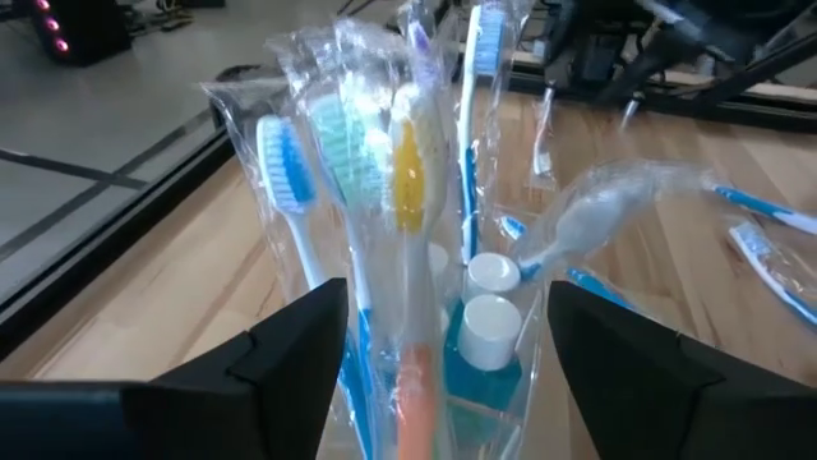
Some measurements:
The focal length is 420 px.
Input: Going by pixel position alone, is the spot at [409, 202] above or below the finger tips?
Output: Above.
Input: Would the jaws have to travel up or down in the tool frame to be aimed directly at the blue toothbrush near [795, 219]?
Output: Down.
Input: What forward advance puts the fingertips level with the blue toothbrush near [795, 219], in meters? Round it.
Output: 0.26 meters.
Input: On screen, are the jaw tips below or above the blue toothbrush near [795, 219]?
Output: Below.
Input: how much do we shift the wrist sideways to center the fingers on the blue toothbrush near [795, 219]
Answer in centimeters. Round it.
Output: Right 34 centimeters.
